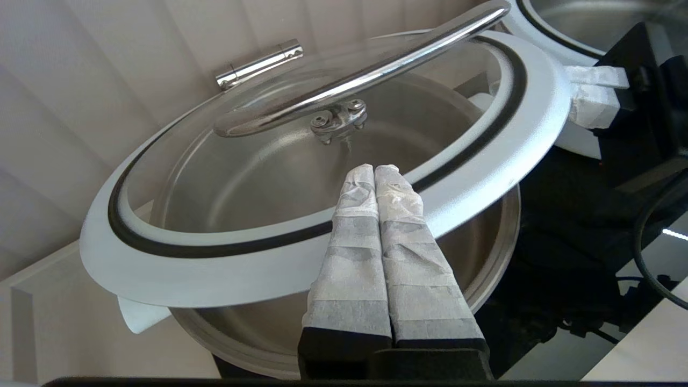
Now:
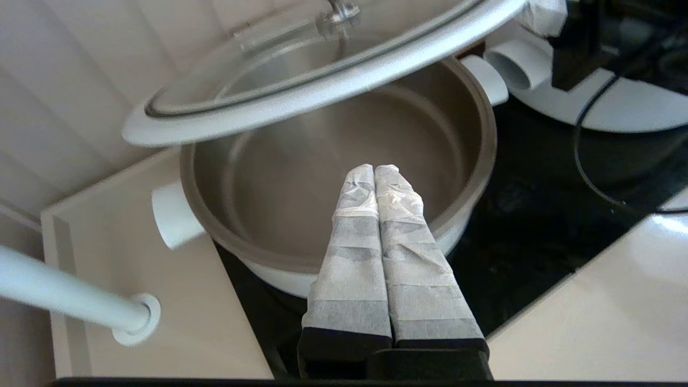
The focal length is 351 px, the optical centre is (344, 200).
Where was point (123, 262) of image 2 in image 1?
[90, 342]
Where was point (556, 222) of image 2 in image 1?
[589, 276]
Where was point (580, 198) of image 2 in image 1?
[613, 244]
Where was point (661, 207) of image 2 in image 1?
out of view
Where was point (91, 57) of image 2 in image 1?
[52, 111]
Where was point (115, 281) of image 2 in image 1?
[79, 368]
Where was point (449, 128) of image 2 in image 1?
hidden
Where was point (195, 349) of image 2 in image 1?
out of view
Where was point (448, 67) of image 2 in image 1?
[452, 105]
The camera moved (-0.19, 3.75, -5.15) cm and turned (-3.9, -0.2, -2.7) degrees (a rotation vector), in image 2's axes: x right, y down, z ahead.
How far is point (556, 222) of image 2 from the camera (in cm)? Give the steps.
In image 1: (589, 276)
Lens distortion: small
With the camera's turn undone = (589, 276) rotated by (3.9, 0.2, 2.7) degrees = (584, 263)
Shift in y = 263 - 222 = 41 px
Pixels from centre = 263 - 200 = 63 px
Depth = (focal length × move down - pixels from centre × move ahead) / shift = (351 × 3.75 - 63 × (-5.15)) / 41 = (1316.25 - (-324.45)) / 41 = 1640.7 / 41 = 40.0 cm
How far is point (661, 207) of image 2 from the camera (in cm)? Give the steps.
In image 1: out of view, so can't triangulate
Estimated depth ≈ 39.6 cm
